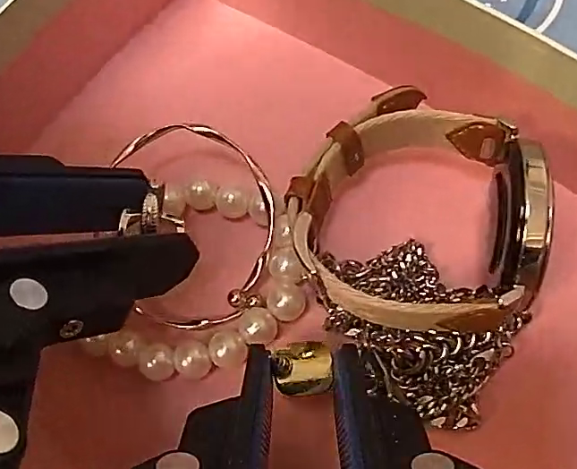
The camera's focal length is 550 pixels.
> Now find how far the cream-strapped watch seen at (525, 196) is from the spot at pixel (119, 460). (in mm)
117 millimeters.
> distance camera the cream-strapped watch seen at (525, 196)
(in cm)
10.6 centimeters.
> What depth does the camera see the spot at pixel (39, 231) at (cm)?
12.4 centimeters.
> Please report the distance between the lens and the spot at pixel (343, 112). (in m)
0.162 meters.
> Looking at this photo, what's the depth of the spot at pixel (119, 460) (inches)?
5.2 inches.
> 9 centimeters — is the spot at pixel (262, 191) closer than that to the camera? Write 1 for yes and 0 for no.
0
